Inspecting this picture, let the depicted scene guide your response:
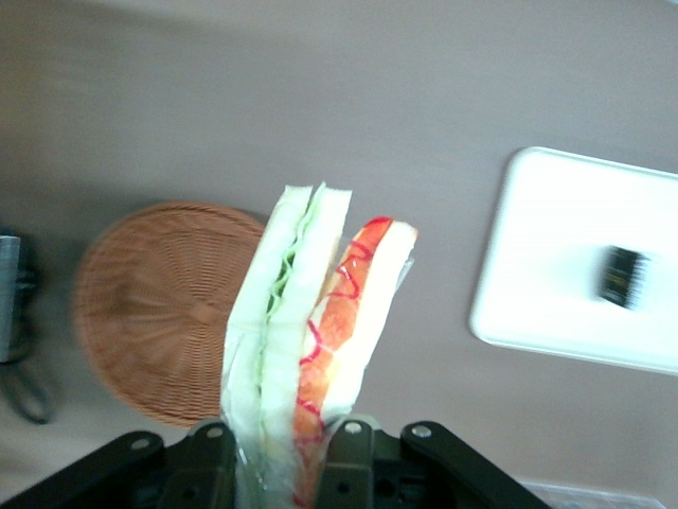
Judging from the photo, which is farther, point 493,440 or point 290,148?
point 493,440

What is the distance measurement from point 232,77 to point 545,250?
0.46 metres

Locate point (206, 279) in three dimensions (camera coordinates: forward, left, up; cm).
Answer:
(52.8, 17.5, -2.5)

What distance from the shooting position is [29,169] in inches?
20.01

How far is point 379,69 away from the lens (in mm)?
495

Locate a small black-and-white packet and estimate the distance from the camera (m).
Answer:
(624,276), 0.523 m

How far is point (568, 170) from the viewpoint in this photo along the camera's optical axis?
52.5 centimetres

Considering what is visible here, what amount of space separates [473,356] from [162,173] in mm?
481

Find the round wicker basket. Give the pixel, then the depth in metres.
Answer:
(160, 308), 0.536 metres

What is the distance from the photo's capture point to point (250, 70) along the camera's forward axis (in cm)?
49.1

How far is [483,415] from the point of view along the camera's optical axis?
59.8 centimetres

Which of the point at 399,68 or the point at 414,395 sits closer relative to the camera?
the point at 399,68

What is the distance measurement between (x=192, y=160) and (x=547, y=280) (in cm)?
49.1

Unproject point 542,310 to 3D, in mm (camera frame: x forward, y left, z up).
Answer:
(564, -277, -69)

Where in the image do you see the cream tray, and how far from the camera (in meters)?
[551, 256], 0.548 meters

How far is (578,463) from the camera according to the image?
0.62m

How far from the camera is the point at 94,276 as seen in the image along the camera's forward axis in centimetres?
49.0

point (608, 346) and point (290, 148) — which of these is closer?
point (290, 148)

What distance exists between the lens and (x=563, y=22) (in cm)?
49.0

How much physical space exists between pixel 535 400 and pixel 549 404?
0.073ft

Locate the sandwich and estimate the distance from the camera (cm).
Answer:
[308, 351], 12.0 cm
